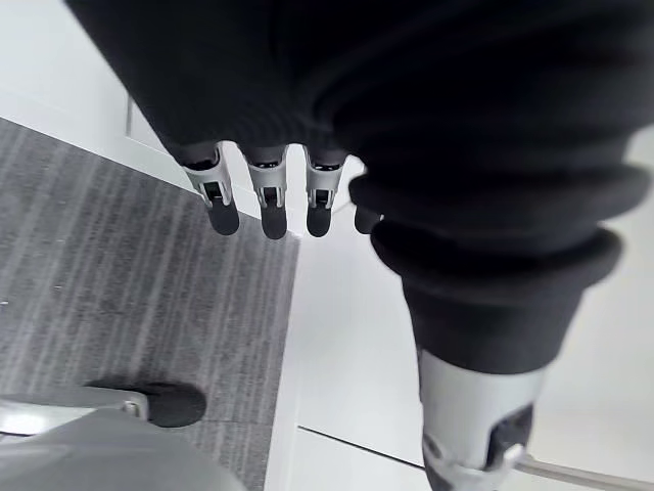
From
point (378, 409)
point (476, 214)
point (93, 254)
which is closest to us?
point (476, 214)

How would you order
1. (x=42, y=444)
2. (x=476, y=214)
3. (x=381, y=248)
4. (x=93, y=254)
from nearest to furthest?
(x=476, y=214), (x=381, y=248), (x=42, y=444), (x=93, y=254)

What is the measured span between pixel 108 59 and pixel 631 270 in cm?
32.7

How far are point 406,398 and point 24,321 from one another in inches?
22.79

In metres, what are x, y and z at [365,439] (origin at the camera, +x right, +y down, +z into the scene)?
(0.042, 0.263, 0.439)

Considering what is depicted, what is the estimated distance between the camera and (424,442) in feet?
0.274

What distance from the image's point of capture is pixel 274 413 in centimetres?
60.6

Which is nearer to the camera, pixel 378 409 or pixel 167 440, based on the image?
pixel 167 440

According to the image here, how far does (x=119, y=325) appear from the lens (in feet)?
1.720

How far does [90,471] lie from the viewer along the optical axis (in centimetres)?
11.9

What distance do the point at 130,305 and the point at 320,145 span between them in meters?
0.592

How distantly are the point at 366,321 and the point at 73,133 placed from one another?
59.5 cm

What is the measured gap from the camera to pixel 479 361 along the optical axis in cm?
6.2

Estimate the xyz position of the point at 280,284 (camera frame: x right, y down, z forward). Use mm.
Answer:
(-118, 67, 665)

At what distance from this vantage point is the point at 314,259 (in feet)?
2.174

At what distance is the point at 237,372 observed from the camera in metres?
0.592

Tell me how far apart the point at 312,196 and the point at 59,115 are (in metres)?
0.593

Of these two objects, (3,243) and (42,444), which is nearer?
(42,444)

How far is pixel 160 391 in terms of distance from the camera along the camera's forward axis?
1.721 feet

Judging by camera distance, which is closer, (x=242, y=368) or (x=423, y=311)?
(x=423, y=311)

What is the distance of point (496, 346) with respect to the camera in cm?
6.0

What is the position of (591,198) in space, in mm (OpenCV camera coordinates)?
(38, -8, 46)

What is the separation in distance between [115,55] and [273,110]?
0.098 feet
